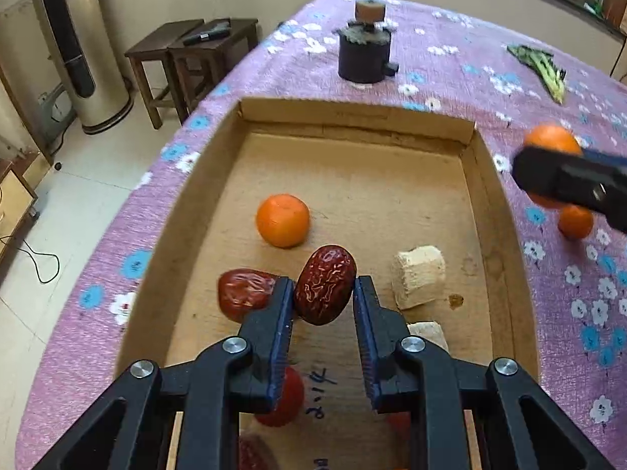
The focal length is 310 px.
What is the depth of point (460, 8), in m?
1.00
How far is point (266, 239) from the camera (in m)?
0.18
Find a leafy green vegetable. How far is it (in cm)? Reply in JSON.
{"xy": [540, 60], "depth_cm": 39.7}
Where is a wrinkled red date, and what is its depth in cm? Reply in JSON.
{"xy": [322, 294], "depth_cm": 11.1}
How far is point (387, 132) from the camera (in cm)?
25.2
